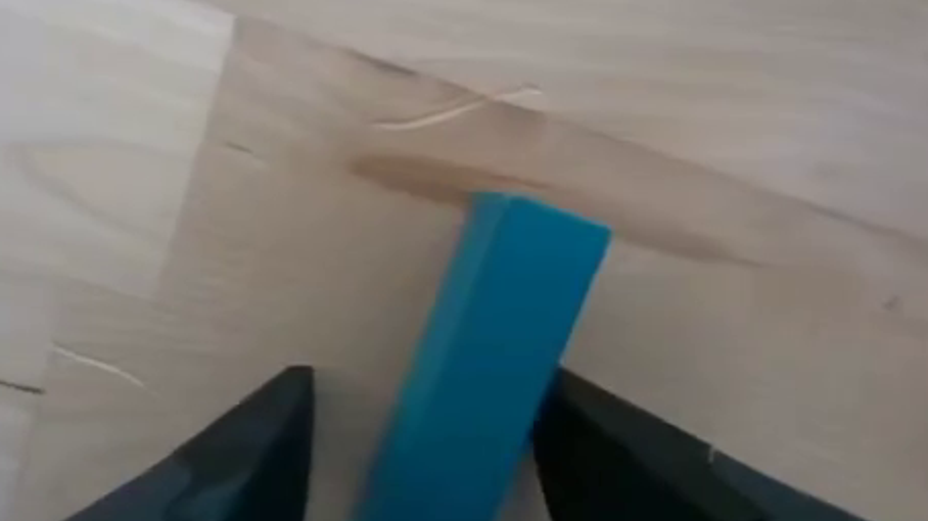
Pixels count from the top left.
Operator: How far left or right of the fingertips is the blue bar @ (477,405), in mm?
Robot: Measured sideways from the fingers, the position of the blue bar @ (477,405) is 4 millimetres to the right.
